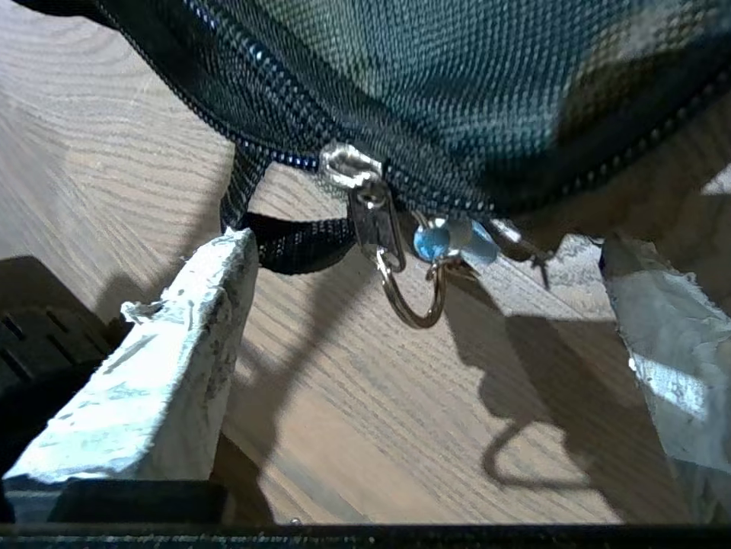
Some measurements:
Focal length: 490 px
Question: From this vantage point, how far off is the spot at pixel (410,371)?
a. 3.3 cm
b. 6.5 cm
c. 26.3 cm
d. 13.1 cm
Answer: c

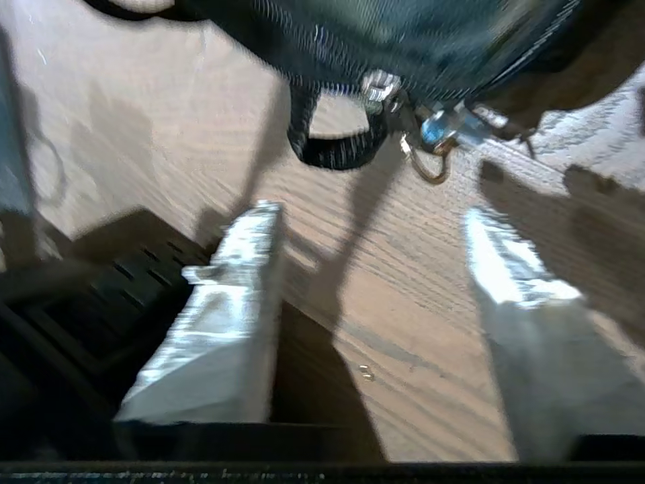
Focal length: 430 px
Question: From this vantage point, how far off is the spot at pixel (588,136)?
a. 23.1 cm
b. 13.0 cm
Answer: a

